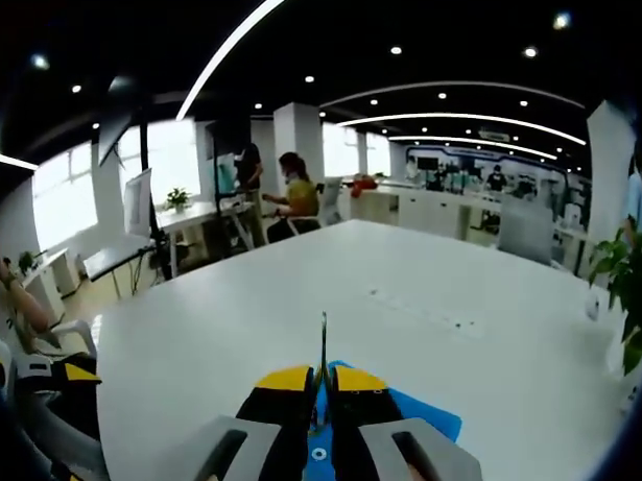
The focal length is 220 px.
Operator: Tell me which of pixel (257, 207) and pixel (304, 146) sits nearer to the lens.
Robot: pixel (257, 207)
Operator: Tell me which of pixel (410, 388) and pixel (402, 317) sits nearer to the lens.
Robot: pixel (410, 388)
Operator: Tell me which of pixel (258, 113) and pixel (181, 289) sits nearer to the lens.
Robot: pixel (181, 289)
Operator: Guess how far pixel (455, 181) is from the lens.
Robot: 4.39 meters
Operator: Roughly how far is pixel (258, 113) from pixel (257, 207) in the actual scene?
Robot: 2.79 meters
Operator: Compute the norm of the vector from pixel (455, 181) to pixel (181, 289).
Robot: 5.50 meters
